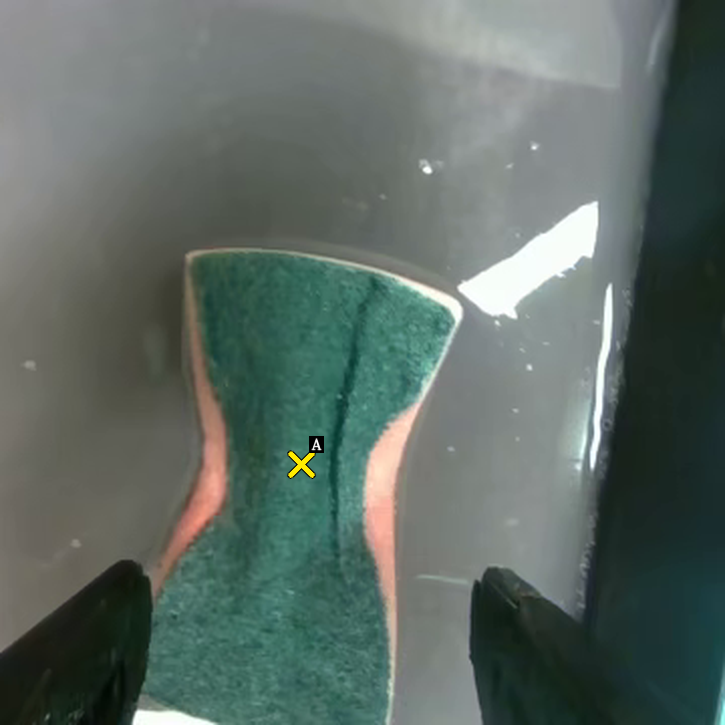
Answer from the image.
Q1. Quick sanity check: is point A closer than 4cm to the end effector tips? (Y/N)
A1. Y

